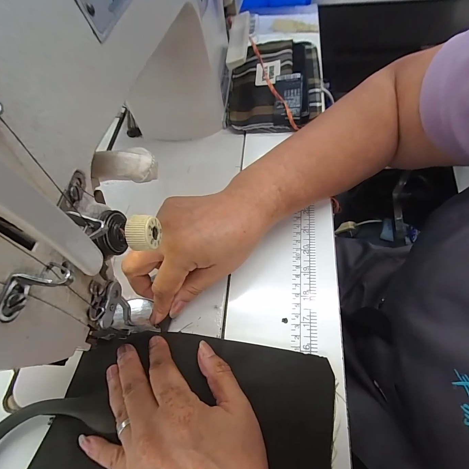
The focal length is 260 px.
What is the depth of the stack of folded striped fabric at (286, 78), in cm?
37.8
